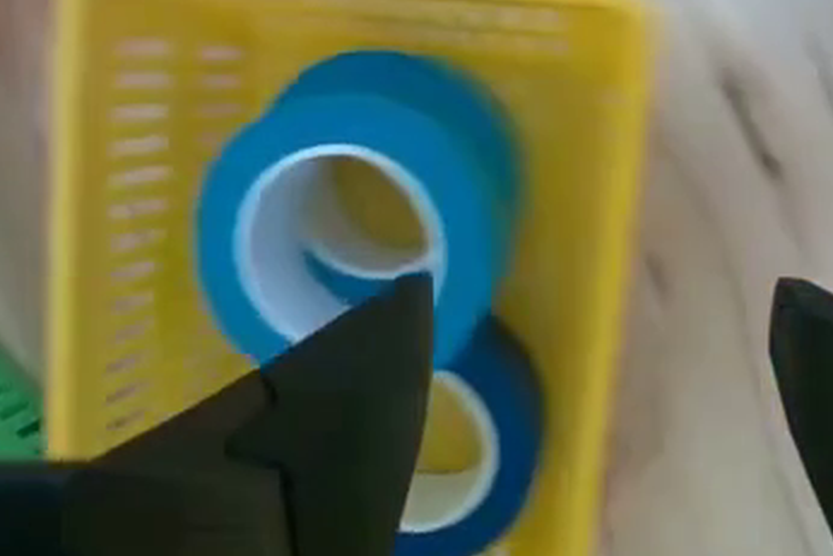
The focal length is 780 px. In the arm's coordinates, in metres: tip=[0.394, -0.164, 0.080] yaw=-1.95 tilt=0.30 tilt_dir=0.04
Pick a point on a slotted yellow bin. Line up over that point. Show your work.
Slotted yellow bin: at (121, 148)
Going straight down, the gripper lands at: (612, 263)
Error right in the picture ≈ -0.102 m
Error up in the picture ≈ 0.019 m
Picture right, in the arm's axes = (cos(yaw), sin(yaw)) = (cos(-1.95), sin(-1.95)) = (-0.370, -0.929)
Picture up, in the arm's axes = (-sin(yaw), cos(yaw)) = (0.929, -0.370)
Move = error right * picture right + error up * picture up = -0.102 * (-0.370, -0.929) + 0.019 * (0.929, -0.370) = (0.055, 0.088) m
Goal = tip + move = (0.394, -0.164) + (0.055, 0.088) = (0.449, -0.076) m
Distance to move = sqrt(0.055^2 + 0.088^2) = 0.104 m
Lined up already (within 0.02 m)? 0.104 >= 0.02, so no
